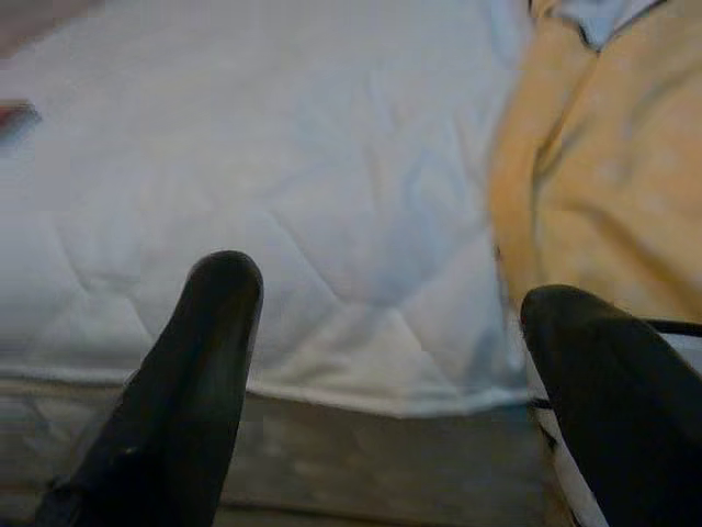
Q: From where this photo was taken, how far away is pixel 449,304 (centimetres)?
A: 23.6 centimetres
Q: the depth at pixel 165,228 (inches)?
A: 12.0 inches
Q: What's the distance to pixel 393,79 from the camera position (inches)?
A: 14.3 inches
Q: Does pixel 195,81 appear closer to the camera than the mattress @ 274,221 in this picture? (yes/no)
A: no
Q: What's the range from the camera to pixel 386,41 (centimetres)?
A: 42.4 centimetres
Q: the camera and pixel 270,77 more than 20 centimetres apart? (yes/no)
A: yes
